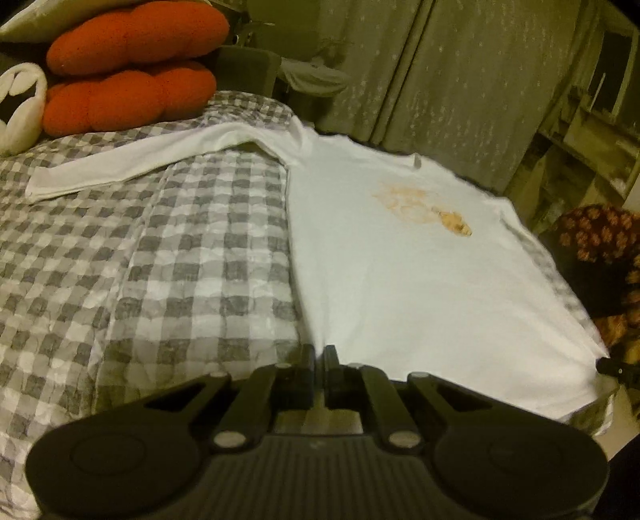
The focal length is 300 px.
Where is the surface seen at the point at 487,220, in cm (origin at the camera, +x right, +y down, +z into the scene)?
(26.0, -9.5, 39.9)

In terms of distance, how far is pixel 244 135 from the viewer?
1.092 feet

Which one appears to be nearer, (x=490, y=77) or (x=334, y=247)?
(x=334, y=247)

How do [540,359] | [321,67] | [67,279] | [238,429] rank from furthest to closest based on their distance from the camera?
[321,67] → [540,359] → [67,279] → [238,429]

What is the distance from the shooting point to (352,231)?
271 millimetres

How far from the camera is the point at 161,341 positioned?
0.149 m

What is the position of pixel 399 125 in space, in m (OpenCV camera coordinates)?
(0.540, -1.023, 1.708)

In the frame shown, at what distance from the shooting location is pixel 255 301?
0.186 meters

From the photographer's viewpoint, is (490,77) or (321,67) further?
(490,77)

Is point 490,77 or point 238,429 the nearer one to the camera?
point 238,429

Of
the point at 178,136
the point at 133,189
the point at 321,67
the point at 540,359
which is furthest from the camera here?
the point at 321,67

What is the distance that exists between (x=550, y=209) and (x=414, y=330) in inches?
84.44

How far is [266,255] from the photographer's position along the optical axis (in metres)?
0.217

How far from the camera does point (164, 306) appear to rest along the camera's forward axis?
16.6 centimetres

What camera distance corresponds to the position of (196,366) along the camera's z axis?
14.5 cm

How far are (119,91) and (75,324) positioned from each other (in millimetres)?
381

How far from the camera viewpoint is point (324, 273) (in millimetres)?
216

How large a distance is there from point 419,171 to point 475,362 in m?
0.364

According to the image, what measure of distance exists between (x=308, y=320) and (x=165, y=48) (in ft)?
1.588

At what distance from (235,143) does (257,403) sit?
1.125 feet

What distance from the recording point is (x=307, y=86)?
114.9cm

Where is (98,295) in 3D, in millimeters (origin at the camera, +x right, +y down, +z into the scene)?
(-151, 9, 169)

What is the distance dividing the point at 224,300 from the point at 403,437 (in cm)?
14.3
